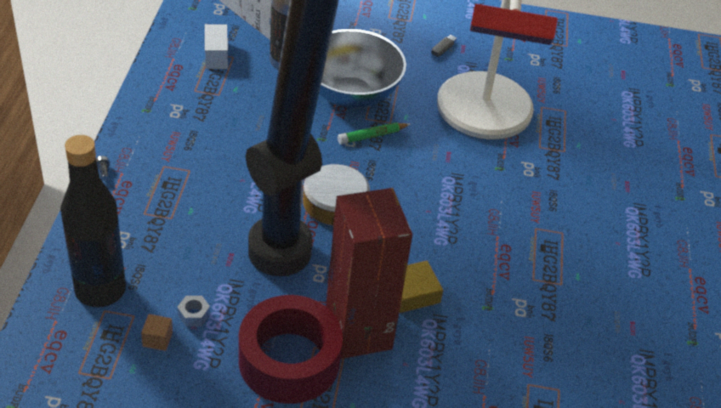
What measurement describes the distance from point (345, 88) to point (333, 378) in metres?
0.510

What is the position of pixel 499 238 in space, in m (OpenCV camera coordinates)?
(0.179, 0.044, 1.368)

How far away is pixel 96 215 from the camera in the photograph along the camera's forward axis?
1137 mm

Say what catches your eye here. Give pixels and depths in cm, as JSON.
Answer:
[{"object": "cube", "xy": [156, 332], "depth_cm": 118.6}, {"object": "block", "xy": [216, 47], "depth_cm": 153.8}]

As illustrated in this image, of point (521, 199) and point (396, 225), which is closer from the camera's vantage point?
point (396, 225)

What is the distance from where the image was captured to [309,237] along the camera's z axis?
129.5 centimetres

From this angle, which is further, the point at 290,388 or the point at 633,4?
the point at 633,4

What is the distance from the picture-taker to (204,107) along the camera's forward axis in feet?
4.908

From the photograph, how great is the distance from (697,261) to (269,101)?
62.2cm

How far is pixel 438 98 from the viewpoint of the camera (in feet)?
5.024

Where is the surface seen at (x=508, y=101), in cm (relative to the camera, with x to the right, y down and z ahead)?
(21.3, -14.8, 153.3)

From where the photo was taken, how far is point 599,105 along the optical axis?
61.88 inches

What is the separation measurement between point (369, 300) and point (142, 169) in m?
0.417

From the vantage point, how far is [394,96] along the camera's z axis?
154.7 cm

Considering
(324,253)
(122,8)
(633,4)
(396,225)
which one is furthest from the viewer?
(633,4)

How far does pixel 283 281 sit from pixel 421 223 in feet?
0.672

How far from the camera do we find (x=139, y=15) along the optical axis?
267.1 cm

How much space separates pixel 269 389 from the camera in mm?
1155
